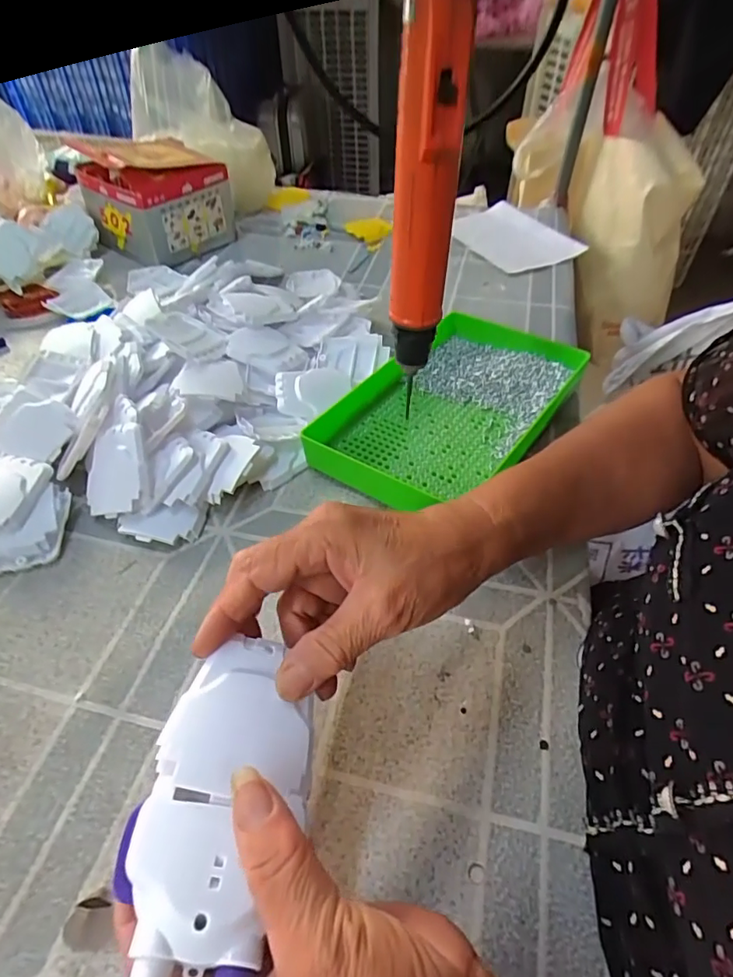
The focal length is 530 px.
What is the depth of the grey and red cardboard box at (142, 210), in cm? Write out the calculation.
Edge pixels: (84, 201), (233, 201)
True size ≈ 18.3 cm
Size in the image = 233 - 84 = 149 px
Distance = focal length × true size / size in the image = 530 × 18.3 / 149 = 65.1 cm
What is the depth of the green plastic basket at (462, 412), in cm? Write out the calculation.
Edge pixels: (308, 462), (587, 354)
True size ≈ 26.1 cm
Size in the image = √((587 - 308)² + (462 - 354)²) = 299 px
Distance = focal length × true size / size in the image = 530 × 26.1 / 299 = 46.3 cm
